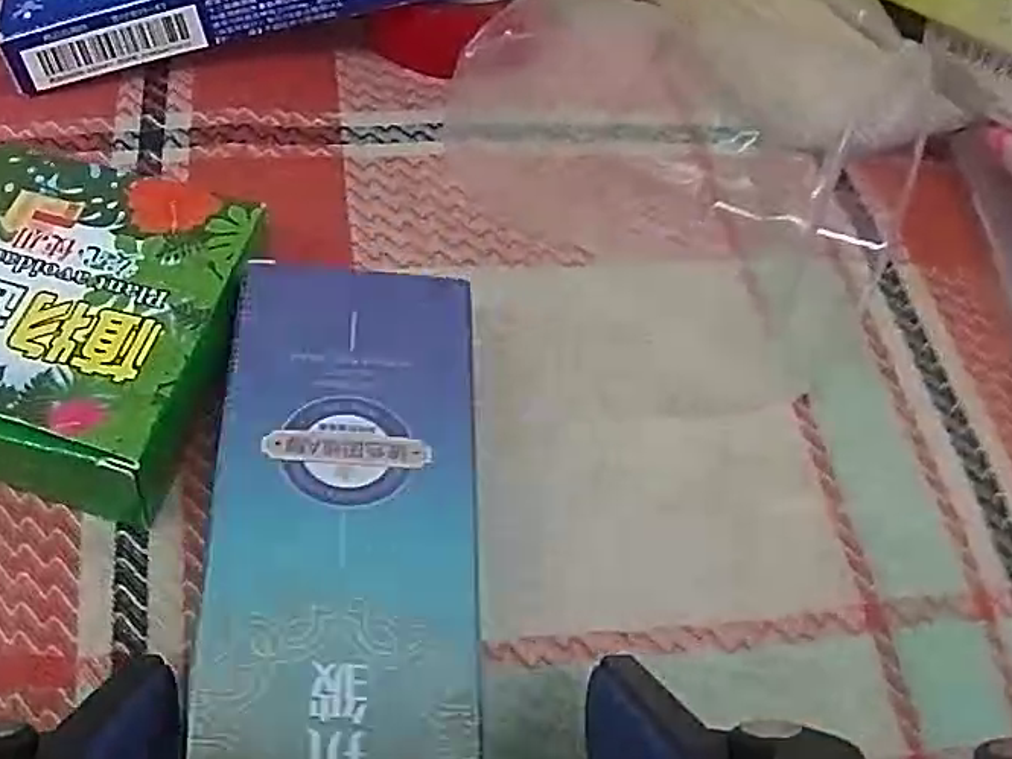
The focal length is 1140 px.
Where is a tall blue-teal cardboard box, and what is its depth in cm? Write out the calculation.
Location: (338, 624)
Edge pixels: (196, 625), (478, 635)
Span in pixels = √((478 - 196)² + (635 - 625)²) = 282 px
Real span ≈ 3.6 cm
Depth = focal length · real span / span in pixels = 1140 · 3.6 / 282 = 14.6 cm
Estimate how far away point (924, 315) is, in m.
0.219
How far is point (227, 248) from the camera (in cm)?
19.6
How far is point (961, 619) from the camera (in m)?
0.175
